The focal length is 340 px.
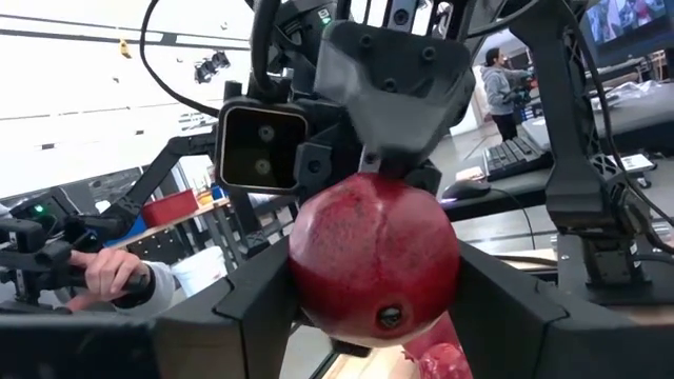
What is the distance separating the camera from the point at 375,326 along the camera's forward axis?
8.2 cm

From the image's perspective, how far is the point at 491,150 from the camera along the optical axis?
3.906ft

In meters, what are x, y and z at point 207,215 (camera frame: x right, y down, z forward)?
(-1.314, 0.242, 3.465)

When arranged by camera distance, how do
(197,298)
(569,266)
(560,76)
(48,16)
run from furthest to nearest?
(48,16) > (569,266) > (560,76) > (197,298)

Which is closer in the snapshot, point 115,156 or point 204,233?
point 204,233

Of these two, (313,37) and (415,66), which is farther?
(313,37)

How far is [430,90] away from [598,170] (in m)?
0.37

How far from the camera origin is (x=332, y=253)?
83 mm

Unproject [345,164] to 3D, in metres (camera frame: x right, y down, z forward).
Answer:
(0.004, -0.014, 0.174)

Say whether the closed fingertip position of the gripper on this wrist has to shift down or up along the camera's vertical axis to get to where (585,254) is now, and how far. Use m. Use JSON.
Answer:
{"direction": "down", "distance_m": 0.063}

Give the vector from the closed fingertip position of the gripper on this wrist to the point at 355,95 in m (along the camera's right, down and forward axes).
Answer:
(-0.005, -0.051, 0.005)

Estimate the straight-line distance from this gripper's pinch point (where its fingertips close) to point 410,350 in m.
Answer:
0.37

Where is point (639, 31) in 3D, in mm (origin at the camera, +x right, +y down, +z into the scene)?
(632, -336, 712)

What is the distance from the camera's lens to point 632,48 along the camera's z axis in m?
0.76

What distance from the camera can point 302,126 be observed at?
0.18m

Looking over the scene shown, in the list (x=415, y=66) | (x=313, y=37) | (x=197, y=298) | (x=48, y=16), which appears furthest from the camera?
(x=48, y=16)

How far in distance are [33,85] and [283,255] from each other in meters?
4.92

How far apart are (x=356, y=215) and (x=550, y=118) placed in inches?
16.41

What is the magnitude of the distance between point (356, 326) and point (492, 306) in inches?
1.23

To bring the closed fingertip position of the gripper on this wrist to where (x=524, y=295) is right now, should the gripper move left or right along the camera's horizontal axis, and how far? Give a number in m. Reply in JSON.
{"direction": "right", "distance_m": 0.026}

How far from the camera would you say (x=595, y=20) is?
0.83m

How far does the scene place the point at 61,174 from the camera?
3.82 metres

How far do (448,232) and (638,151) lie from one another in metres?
0.86

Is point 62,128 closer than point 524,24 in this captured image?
No

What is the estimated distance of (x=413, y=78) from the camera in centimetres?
13.8

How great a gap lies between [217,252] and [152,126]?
2.31 m

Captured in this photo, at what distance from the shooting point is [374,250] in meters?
0.08
